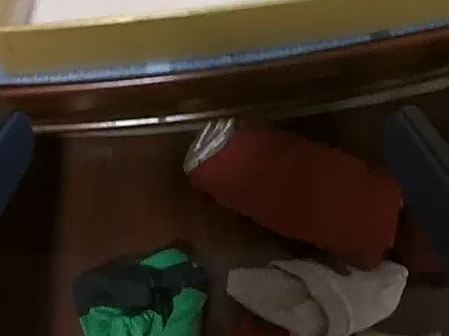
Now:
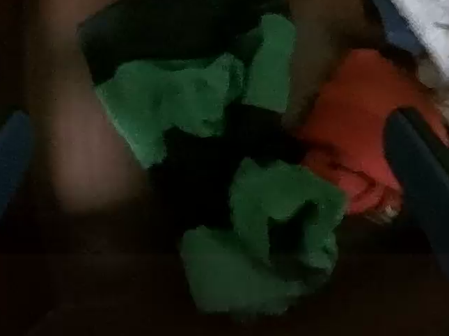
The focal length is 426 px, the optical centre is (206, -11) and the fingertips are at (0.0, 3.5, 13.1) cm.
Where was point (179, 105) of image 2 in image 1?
[119, 334]
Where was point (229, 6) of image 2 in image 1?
[161, 281]
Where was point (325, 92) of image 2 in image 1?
out of view
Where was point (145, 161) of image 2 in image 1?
out of view
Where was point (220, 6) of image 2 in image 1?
[159, 279]
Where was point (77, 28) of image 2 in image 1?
[71, 281]
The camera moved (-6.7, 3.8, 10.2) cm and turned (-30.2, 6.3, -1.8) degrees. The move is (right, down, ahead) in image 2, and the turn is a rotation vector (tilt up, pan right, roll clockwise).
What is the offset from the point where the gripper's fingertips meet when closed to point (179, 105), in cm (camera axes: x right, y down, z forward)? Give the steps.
In image 1: (119, 334)
Lens distortion: too large to triangulate
Estimated depth ≈ 13.6 cm
Right of the camera = (x - centre x) * depth / focal length = (179 - 206) * 13.6 / 426 = -0.9 cm
Down from the camera = (y - centre y) * depth / focal length = (105 - (-11)) * 13.6 / 426 = 3.7 cm
Offset = (right, down, depth) - fingertips = (-0.9, 3.7, 13.6) - (0.0, 3.5, 13.1) = (-0.9, 0.2, 0.5) cm
Would closing now pinch that exact spot? yes
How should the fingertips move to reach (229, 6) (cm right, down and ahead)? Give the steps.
In image 1: (161, 281)
Lens distortion: too large to triangulate
Estimated depth ≈ 16.2 cm
Right of the camera = (x - centre x) * depth / focal length = (229 - 206) * 16.2 / 426 = 0.9 cm
Down from the camera = (y - centre y) * depth / focal length = (6 - (-11)) * 16.2 / 426 = 0.6 cm
Offset = (right, down, depth) - fingertips = (0.9, 0.6, 16.2) - (0.0, 3.5, 13.1) = (0.9, -2.9, 3.1) cm
Would closing now pinch that exact spot? no
